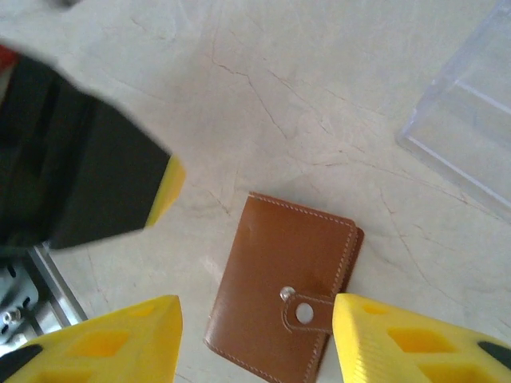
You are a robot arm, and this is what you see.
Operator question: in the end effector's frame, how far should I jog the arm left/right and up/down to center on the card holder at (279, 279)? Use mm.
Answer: Right by 15 mm and down by 57 mm
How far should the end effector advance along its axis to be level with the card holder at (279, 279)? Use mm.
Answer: 77 mm
